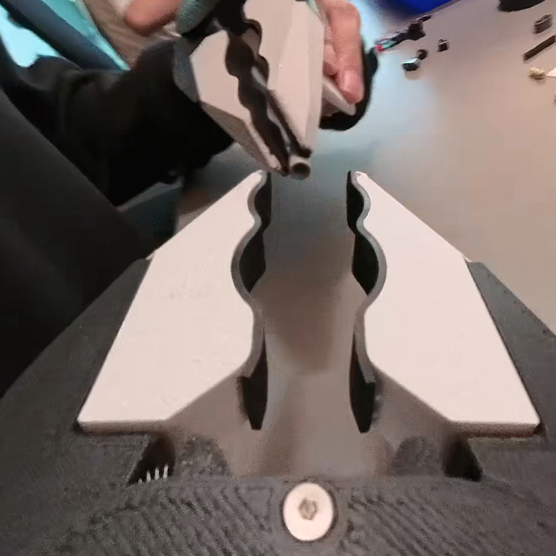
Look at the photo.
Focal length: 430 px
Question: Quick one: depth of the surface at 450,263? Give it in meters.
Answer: I'd estimate 0.091 meters.

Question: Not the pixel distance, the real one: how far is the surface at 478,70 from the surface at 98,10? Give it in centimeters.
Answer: Somewhere around 110.6 centimeters.

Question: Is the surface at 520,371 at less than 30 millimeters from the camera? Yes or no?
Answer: no

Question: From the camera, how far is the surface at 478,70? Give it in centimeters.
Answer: Roughly 30.5 centimeters.

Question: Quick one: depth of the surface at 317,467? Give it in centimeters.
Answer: Looks like 17.9 centimeters.

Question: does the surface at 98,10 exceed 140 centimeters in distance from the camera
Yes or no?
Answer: no

